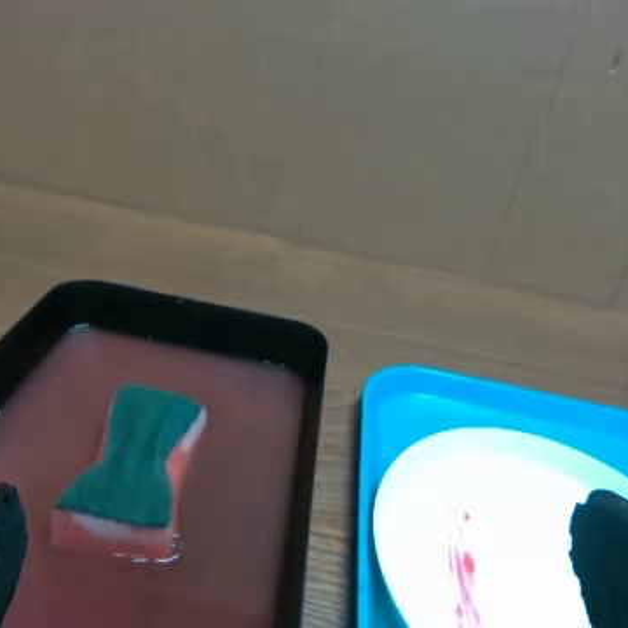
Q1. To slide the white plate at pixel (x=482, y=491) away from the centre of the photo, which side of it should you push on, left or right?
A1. left

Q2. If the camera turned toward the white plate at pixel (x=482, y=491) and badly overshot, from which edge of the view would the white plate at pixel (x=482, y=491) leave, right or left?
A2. left

